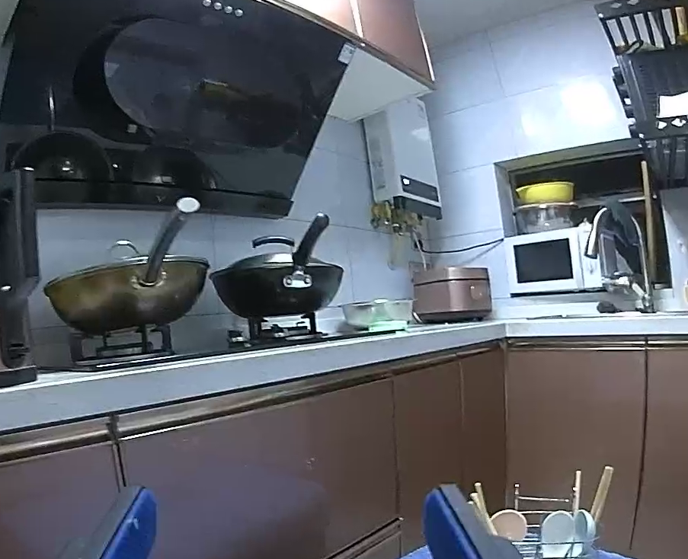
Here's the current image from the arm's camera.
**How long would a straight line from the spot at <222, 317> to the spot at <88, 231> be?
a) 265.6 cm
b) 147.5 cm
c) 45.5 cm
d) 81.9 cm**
c

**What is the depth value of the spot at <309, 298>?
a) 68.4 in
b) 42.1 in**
b

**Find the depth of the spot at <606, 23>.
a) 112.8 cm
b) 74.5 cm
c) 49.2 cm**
a

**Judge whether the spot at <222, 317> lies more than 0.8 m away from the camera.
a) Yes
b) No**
a

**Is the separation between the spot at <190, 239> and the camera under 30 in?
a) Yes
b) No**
b

